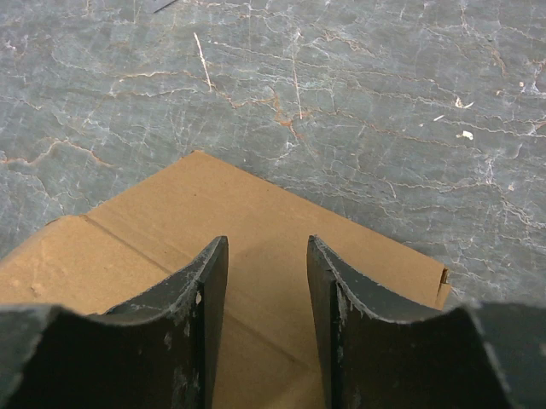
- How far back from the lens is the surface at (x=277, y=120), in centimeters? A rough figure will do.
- 28 cm from the camera.
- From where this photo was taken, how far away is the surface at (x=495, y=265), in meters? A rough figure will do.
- It's about 0.22 m away.
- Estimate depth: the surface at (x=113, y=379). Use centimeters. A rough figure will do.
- The depth is 5 cm.
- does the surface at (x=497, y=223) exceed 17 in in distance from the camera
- No.
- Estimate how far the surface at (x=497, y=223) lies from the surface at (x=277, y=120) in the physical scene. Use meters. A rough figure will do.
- Just about 0.18 m.
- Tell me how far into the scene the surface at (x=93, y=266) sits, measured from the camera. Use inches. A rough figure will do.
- Around 6 in.
